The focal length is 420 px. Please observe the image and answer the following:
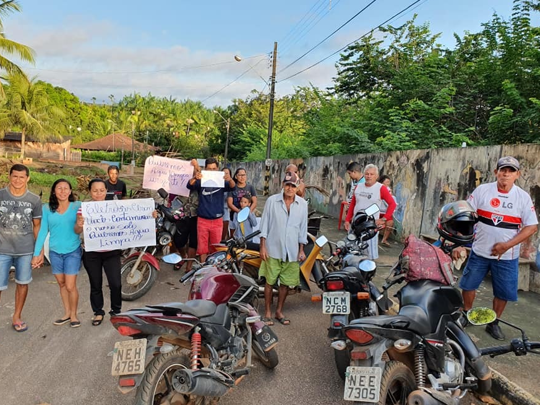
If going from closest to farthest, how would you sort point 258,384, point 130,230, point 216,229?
point 258,384 → point 130,230 → point 216,229

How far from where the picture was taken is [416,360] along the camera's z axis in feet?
9.24

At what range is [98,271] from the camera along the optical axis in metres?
4.82

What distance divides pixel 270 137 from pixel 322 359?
64.2 ft

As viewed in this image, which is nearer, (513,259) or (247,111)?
(513,259)

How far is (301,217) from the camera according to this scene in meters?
5.01

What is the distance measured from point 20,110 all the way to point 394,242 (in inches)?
1648

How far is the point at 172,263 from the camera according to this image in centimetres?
362

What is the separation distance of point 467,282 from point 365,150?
10235 millimetres

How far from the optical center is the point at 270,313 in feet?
17.1

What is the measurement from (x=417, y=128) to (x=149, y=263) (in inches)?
438

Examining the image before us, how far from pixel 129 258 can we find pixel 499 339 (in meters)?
4.74

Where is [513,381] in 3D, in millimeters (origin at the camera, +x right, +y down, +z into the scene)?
(2147, 1580, 3679)

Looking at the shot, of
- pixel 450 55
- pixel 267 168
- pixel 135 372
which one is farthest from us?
pixel 267 168

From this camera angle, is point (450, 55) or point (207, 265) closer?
point (207, 265)

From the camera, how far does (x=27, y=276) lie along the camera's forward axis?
14.8 feet

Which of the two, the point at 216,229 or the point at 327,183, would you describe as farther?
the point at 327,183

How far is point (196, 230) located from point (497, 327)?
15.0ft

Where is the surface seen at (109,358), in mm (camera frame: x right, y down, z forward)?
(-1540, 1503, 4016)

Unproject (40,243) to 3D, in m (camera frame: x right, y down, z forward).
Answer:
(-2.50, 0.44, 4.55)

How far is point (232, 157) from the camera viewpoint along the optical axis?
151 ft

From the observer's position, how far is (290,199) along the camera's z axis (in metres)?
4.97

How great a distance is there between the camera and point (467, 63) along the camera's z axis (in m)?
15.9
